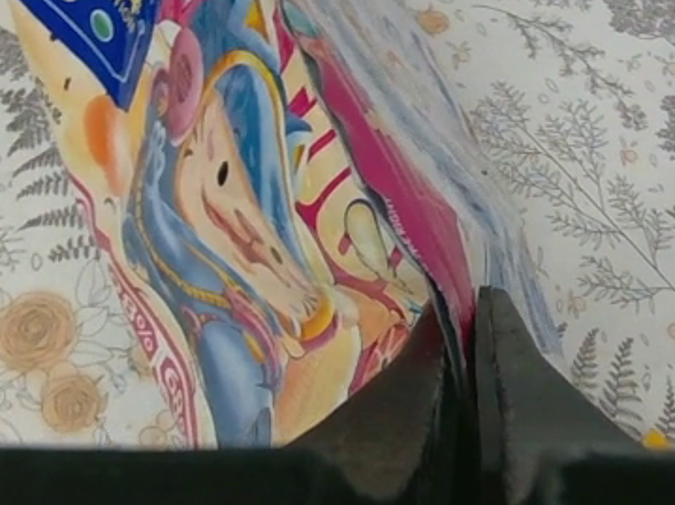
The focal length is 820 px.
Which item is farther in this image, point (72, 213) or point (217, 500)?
point (72, 213)

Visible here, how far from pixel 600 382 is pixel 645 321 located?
0.044 m

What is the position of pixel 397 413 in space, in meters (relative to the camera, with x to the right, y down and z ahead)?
(0.007, 0.017, 0.089)

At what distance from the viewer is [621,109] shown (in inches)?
18.61

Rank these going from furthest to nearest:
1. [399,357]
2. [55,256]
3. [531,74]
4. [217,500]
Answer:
[531,74], [55,256], [399,357], [217,500]

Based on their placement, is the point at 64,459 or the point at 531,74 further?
the point at 531,74

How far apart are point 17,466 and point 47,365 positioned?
0.409 meters

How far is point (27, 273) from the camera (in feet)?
1.441

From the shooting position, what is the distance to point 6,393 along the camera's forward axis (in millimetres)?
420

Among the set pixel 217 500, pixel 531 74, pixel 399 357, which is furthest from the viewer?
pixel 531 74

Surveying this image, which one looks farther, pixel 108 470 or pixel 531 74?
pixel 531 74

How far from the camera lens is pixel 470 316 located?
0.128 meters

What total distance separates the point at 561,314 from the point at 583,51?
0.564ft

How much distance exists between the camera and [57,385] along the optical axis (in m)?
0.421

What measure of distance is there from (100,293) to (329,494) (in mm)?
415

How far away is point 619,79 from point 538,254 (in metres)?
0.130

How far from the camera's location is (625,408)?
1.360 feet

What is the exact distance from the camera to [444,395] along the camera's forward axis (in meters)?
0.094

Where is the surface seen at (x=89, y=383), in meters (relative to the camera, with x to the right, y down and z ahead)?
(-0.117, 0.063, 0.421)

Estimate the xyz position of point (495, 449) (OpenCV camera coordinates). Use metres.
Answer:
(0.015, 0.019, 0.077)

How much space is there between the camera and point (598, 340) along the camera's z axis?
426 millimetres

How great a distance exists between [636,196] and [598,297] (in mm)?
68

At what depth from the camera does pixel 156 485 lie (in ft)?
0.117
